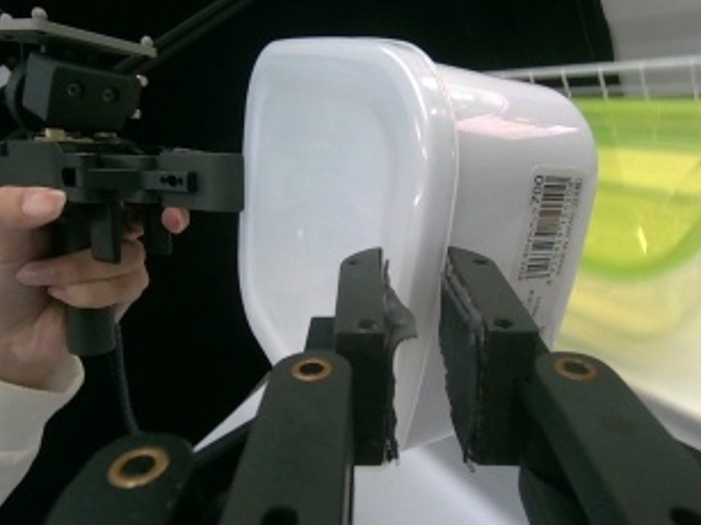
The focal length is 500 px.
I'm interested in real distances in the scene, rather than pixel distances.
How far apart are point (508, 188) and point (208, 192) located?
134 millimetres

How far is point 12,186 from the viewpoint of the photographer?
9.14 inches

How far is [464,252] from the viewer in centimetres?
10.2

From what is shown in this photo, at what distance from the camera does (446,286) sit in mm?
96

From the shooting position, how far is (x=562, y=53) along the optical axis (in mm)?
1287

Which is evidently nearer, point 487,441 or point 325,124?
point 487,441

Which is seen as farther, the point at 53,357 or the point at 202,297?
the point at 202,297

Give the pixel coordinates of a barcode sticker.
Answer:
(549, 231)

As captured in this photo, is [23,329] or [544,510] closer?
[544,510]

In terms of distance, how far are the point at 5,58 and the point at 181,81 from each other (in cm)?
31.0

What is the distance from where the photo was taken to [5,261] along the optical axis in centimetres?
24.5

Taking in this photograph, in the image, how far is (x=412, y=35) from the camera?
1323mm

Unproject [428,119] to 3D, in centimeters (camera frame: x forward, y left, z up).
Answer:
(9.8, -1.5, 2.8)

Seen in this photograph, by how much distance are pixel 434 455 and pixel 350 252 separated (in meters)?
0.348

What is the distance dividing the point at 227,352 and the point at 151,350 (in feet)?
0.591

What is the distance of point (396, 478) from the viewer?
44.2cm

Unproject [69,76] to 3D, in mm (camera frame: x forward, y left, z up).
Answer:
(233, 129, 86)

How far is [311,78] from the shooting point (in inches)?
6.49
